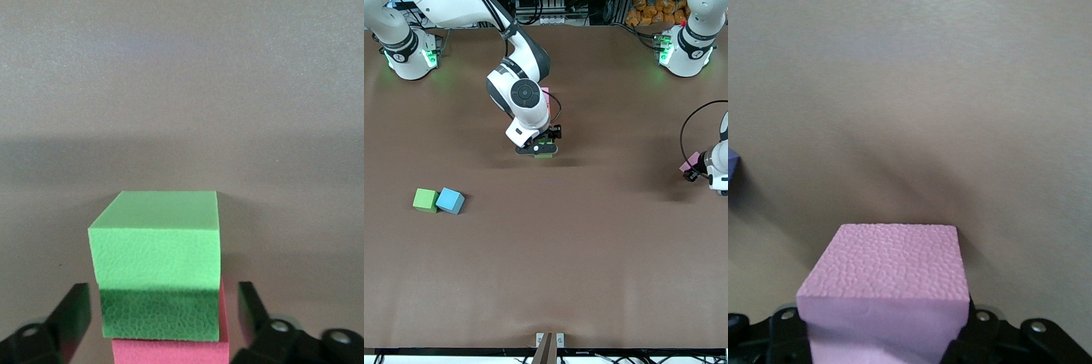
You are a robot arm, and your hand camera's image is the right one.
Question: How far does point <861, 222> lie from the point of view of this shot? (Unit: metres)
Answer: around 0.163 metres

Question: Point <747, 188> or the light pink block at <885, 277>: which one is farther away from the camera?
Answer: point <747, 188>

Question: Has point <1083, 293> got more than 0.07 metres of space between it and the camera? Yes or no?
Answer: yes

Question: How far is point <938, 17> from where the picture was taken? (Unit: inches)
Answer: around 4.9 inches

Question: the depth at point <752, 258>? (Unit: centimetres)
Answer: around 18.8 centimetres

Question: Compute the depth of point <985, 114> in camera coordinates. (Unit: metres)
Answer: around 0.132 metres

